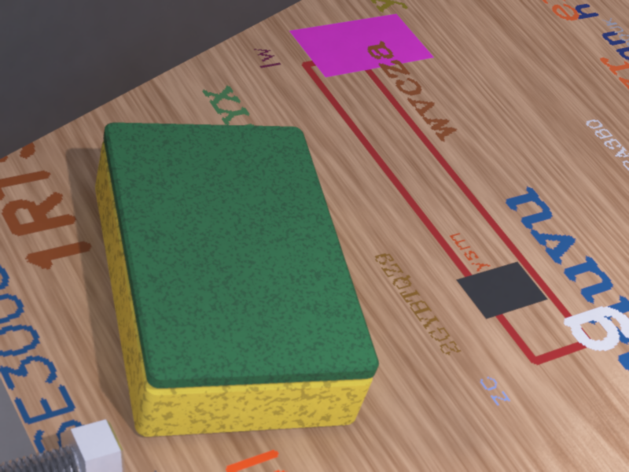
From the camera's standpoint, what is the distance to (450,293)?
44.1 centimetres

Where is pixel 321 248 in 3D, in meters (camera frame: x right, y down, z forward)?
(0.002, 0.004, 0.398)

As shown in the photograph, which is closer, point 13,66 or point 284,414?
point 284,414

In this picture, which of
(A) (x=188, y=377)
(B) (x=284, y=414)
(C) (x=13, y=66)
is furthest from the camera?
(C) (x=13, y=66)

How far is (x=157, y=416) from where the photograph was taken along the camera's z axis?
1.186 ft

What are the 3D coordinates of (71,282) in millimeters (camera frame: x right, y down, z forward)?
(-77, 15, 404)

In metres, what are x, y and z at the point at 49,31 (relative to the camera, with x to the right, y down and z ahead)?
(-0.086, -0.066, 0.412)

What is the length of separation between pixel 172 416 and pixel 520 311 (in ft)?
0.459

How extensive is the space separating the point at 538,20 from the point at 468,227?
0.495 ft

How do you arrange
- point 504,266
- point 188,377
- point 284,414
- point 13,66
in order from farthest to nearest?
point 504,266
point 13,66
point 284,414
point 188,377

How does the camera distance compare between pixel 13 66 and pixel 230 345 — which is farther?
pixel 13 66

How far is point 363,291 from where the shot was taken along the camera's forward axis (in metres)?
0.432

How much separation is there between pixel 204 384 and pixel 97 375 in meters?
0.043

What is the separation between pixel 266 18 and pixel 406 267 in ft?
0.460

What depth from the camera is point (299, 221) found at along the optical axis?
40.4cm

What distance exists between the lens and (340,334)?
0.375 meters

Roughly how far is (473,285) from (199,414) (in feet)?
0.410

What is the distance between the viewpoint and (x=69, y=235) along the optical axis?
0.417m

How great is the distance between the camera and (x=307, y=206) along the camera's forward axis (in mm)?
410

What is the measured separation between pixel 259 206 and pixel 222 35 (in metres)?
0.125

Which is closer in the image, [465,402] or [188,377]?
[188,377]

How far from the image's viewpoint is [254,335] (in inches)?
14.44

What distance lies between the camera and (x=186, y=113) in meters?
0.473
